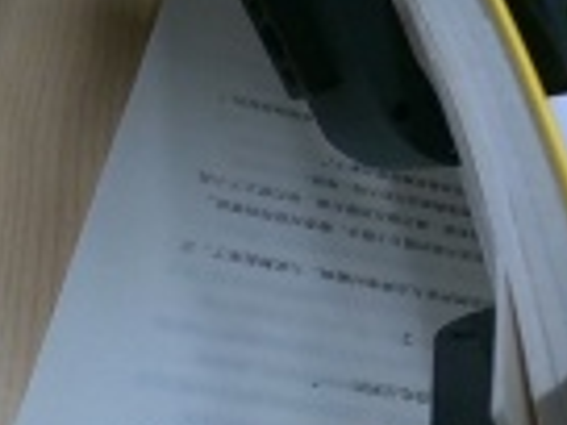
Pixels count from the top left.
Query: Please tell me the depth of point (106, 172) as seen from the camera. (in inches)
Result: Point (106, 172) sits about 8.6 inches away.
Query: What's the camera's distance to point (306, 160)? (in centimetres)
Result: 22.9 centimetres.
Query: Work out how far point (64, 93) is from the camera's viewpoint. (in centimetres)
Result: The depth is 23.4 centimetres.
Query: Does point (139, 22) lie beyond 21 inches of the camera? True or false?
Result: false
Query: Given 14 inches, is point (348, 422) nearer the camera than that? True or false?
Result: true
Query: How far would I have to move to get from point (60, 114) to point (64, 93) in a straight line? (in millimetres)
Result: Around 7 millimetres.
